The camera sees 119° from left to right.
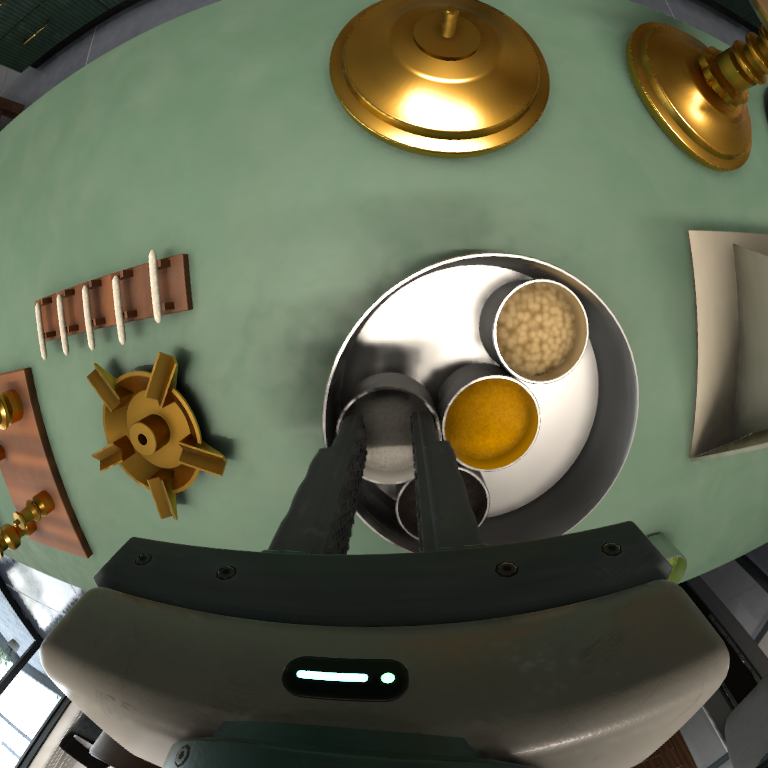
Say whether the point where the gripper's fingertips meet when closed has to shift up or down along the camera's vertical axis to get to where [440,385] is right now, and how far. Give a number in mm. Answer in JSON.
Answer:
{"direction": "up", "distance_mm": 27}

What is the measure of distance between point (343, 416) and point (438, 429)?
5.5cm

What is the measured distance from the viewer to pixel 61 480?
0.276 metres

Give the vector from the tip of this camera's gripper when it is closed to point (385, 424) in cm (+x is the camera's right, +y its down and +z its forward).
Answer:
(-0.2, -0.5, 0.2)

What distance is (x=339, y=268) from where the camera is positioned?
22.2 centimetres

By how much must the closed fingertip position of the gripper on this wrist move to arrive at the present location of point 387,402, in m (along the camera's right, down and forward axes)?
(-0.001, -0.017, 0.000)

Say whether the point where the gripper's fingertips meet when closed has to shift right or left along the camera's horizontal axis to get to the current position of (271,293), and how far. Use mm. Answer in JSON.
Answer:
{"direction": "left", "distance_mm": 76}

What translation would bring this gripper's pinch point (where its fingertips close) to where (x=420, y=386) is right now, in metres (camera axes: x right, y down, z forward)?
(0.019, -0.026, 0.011)

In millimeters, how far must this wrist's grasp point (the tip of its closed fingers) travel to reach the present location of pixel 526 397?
84

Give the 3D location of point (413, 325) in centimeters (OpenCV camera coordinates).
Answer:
(1.8, -3.6, 22.5)

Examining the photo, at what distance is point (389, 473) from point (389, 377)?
5.7 cm

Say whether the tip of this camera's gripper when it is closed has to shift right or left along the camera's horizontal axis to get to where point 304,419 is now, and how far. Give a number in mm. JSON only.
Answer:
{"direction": "left", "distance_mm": 57}

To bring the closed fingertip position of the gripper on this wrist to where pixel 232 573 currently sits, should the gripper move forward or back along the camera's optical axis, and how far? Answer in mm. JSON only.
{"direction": "back", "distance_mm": 139}

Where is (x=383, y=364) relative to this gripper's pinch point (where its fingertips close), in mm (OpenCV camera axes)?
(-3, -40, 25)

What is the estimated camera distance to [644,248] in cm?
20.6

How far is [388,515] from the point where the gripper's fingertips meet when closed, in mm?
63

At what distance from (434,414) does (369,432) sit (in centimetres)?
4.1

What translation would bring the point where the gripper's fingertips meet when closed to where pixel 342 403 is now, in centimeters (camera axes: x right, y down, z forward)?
(-3.0, -1.5, 3.2)

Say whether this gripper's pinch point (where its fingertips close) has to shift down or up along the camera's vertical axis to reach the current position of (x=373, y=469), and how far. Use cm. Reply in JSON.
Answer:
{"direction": "down", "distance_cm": 2.4}

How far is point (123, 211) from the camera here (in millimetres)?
214
